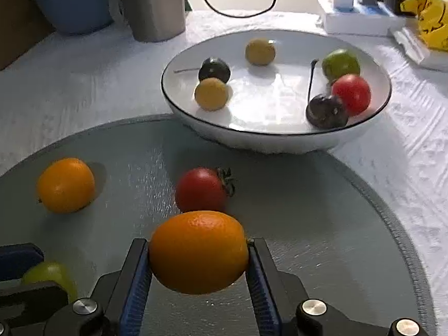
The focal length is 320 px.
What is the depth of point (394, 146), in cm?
19.5
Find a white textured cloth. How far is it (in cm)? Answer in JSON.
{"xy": [434, 198], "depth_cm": 15.8}
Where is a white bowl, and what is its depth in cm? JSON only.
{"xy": [273, 99], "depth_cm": 24.5}
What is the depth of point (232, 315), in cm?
13.4
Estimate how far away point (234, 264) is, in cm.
10.5
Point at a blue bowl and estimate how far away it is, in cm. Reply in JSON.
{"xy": [70, 4], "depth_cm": 38.9}
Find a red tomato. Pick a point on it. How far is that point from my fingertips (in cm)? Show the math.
Where the fingertips would meet: pixel (200, 250), depth ≈ 12.9 cm
Red tomato: pixel (200, 188), depth ≈ 16.1 cm
Ahead = object depth − fingertip depth = 16.1 − 12.9 = 3.2 cm
Right of the fingertips ≈ 0.1 cm
Down from the fingertips ≈ -2.3 cm
Straight-line distance = √(ahead² + right² + down²) = √(3.2² + 0.1² + (-2.3)²) = 3.9 cm
